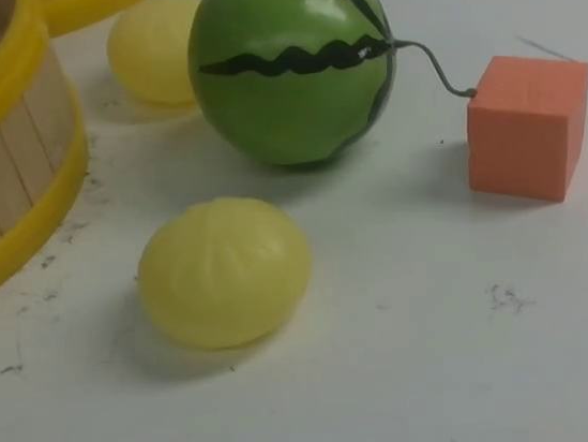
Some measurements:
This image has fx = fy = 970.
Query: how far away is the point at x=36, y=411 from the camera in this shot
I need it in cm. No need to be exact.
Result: Maybe 31 centimetres.
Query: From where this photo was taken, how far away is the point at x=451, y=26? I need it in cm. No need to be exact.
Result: Roughly 44 centimetres from the viewpoint.
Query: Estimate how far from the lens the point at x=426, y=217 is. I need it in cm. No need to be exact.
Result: It's about 35 centimetres away.
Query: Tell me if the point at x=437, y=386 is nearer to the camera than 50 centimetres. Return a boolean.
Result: True
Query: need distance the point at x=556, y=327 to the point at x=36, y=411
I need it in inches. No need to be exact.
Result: I'd say 7 inches.
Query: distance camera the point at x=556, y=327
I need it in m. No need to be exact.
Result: About 0.30 metres.
